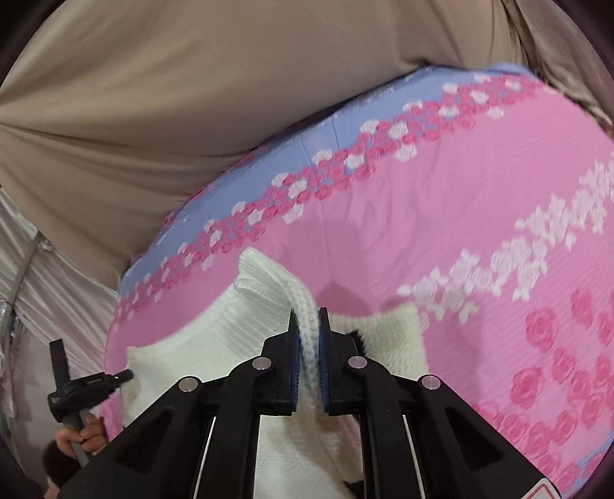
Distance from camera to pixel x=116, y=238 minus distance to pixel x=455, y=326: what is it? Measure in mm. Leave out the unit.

475

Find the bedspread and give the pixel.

x=461, y=192

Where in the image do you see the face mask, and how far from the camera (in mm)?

not visible

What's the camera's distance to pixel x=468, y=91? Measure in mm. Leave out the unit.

295

